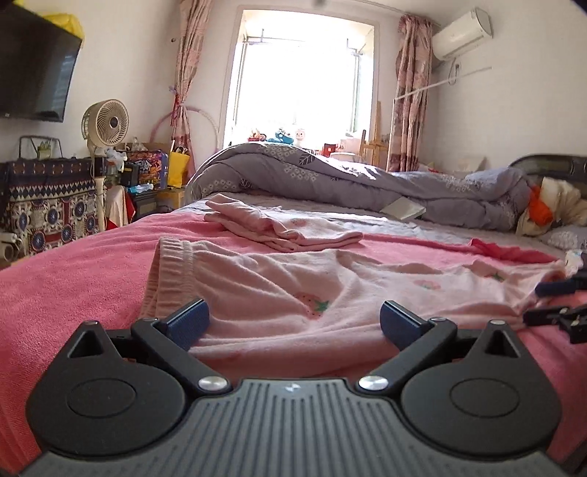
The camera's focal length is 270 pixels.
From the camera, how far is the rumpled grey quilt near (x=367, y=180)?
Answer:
111.5 cm
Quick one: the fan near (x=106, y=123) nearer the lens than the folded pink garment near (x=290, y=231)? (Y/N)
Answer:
N
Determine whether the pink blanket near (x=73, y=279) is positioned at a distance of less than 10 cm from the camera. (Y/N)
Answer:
N
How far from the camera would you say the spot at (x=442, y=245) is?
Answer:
57.6 cm
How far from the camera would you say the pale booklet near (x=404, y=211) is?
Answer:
100.7 cm
